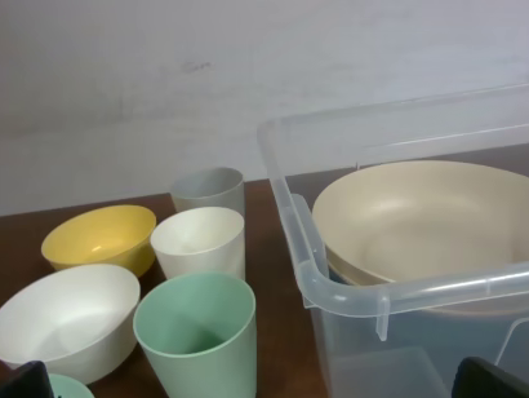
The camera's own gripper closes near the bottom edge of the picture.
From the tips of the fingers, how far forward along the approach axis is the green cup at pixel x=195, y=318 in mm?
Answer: approximately 167 millimeters
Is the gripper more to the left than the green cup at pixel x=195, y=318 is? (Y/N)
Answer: N
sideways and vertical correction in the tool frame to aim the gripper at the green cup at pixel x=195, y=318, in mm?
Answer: 44 millimeters left, 111 millimeters down
